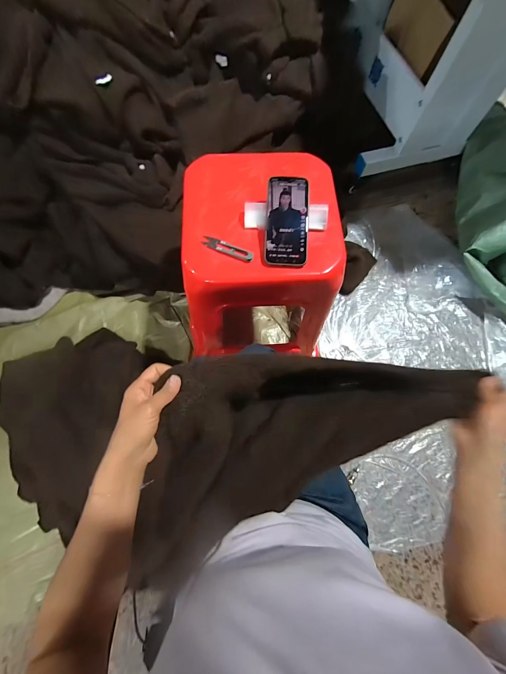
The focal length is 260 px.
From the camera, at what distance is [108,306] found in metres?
0.969

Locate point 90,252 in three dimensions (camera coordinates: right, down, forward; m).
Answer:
(-0.518, -0.270, 0.845)

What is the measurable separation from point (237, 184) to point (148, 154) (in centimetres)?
43.2

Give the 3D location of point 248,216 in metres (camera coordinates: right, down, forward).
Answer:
(-0.008, -0.224, 0.490)

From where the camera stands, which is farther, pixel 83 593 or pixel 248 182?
pixel 248 182

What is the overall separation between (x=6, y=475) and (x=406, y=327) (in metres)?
1.413

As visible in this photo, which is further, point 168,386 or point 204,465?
point 204,465

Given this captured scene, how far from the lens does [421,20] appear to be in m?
0.993

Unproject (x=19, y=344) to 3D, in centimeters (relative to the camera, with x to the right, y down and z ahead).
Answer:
(-83.4, 2.8, 94.4)

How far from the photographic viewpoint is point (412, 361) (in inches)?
37.38

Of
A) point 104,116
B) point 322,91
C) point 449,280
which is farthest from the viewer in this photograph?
point 449,280

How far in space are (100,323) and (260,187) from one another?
0.748 m

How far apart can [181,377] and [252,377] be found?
9.6 centimetres

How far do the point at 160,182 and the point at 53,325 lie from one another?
0.639 meters

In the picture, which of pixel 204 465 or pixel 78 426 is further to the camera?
pixel 78 426

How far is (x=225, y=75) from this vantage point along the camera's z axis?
782mm

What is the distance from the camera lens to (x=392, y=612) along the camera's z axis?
211 mm

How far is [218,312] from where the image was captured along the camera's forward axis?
566 mm

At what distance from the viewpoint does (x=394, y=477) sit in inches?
33.09

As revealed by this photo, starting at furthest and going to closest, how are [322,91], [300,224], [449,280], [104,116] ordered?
[449,280] > [322,91] > [104,116] > [300,224]

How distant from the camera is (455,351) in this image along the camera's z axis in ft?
3.158

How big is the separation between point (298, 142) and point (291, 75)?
0.569ft

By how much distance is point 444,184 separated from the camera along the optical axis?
44.38 inches
